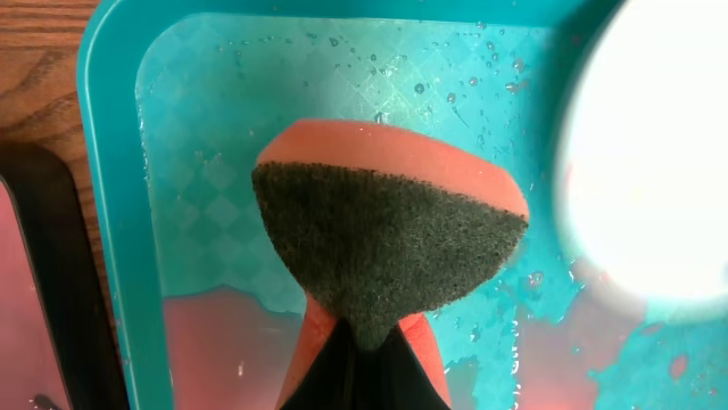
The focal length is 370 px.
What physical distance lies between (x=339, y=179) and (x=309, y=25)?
112mm

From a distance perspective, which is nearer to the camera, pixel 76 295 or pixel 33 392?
pixel 76 295

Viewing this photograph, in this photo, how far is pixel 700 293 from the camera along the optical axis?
216mm

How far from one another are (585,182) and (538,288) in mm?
61

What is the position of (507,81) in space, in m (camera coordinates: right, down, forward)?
(0.067, -0.059, 0.173)

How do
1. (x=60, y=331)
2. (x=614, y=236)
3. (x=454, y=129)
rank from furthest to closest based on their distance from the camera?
1. (x=614, y=236)
2. (x=454, y=129)
3. (x=60, y=331)

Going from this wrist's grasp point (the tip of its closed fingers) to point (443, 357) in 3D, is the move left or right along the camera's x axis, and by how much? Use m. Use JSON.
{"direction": "right", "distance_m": 0.044}

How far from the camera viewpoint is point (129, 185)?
15.5 cm

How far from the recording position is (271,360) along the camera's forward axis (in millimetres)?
190

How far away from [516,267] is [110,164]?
19.6 centimetres

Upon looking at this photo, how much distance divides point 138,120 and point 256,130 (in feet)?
0.160

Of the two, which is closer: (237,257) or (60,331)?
(60,331)

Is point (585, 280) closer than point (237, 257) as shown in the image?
No

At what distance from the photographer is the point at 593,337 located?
21.4 centimetres

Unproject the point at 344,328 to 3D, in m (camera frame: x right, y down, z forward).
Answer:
(-0.005, 0.028, 0.083)

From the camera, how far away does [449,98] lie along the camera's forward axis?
171mm

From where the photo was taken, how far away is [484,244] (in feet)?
0.255

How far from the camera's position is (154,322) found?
0.172m

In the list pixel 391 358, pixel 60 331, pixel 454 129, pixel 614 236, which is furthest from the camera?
pixel 614 236

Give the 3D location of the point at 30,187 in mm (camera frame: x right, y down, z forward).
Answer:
(-118, -7, 129)

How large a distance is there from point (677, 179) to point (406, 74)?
0.155m

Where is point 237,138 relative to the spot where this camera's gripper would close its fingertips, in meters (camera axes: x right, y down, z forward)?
(-0.056, -0.064, 0.068)

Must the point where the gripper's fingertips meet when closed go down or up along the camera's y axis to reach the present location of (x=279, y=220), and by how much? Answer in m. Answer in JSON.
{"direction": "up", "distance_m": 0.031}

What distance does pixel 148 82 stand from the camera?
15.3 cm

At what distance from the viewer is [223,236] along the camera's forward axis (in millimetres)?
172

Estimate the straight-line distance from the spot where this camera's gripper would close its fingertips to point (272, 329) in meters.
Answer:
0.105

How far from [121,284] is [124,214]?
30 mm
